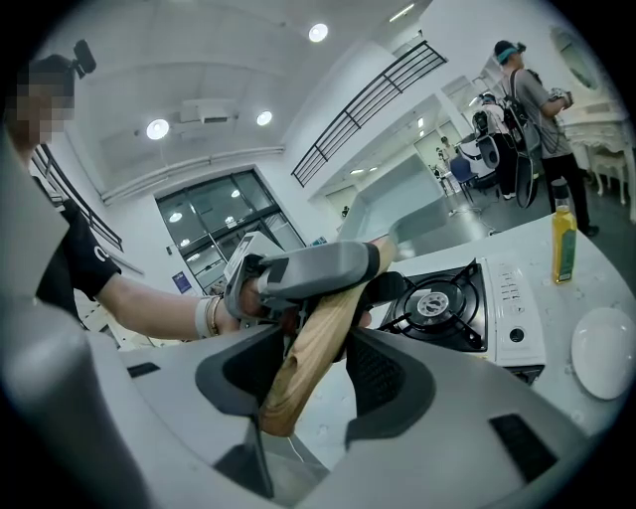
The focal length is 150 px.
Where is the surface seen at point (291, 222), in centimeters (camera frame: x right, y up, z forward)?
(-88.9, 104.3, 531.1)

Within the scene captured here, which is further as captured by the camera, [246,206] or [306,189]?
[306,189]

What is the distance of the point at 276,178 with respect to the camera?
5330mm

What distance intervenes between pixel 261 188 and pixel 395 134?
16.239 feet

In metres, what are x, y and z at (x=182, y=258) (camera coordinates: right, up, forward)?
(-3.267, -0.191, 2.952)

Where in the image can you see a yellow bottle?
(564, 244)

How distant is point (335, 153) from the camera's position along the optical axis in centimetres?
427.5

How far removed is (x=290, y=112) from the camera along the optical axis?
162.02 inches

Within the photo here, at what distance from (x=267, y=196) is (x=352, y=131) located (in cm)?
360.8

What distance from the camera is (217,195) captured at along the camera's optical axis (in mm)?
4236

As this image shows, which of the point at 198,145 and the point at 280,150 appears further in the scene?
the point at 280,150

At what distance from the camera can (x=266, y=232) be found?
476.1cm

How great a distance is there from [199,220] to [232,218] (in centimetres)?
99.4

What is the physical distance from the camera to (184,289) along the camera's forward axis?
2779 millimetres

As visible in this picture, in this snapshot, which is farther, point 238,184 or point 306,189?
point 306,189

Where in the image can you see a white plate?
(604, 353)

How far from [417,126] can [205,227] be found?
24.988ft

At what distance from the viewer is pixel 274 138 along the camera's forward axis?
198.66 inches

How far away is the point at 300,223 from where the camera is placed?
5.34 m
